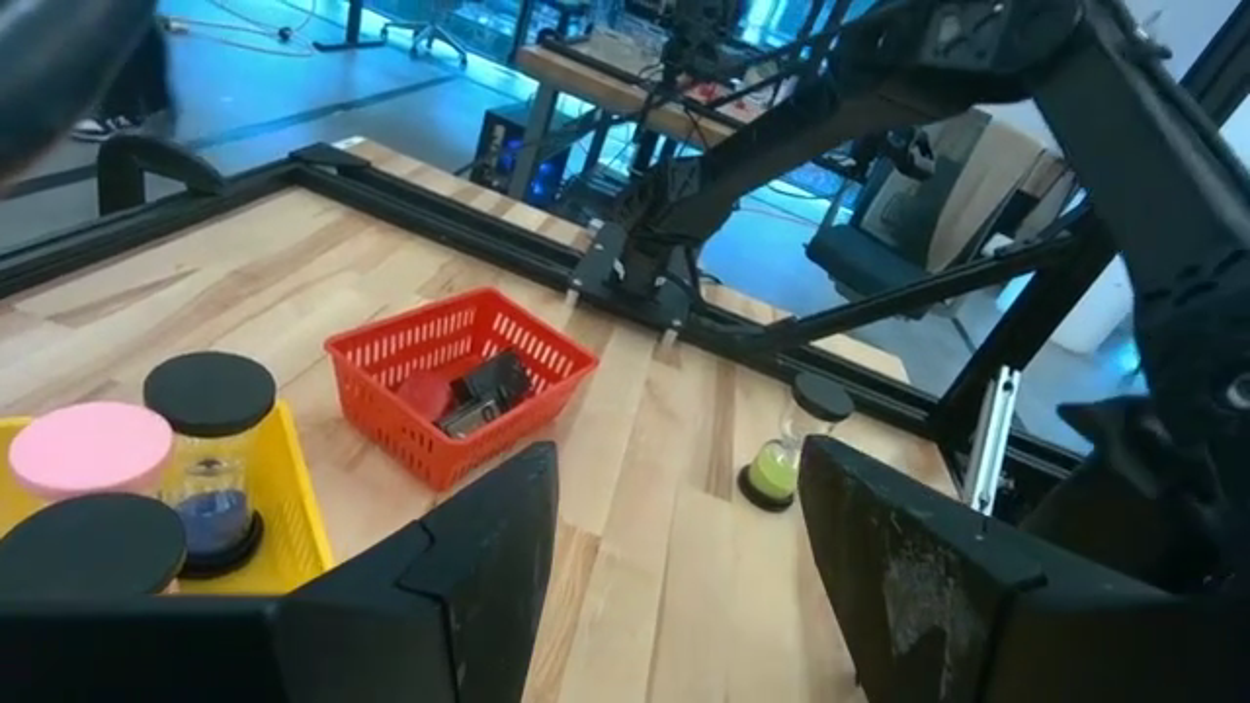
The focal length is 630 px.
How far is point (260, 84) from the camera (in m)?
3.113
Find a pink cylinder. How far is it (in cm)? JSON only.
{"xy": [92, 448], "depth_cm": 21.7}
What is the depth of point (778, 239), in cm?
339.4
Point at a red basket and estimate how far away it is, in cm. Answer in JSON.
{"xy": [454, 332], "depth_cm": 47.8}
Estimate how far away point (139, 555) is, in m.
0.195
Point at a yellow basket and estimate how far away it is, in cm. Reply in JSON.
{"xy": [288, 563], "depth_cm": 29.7}
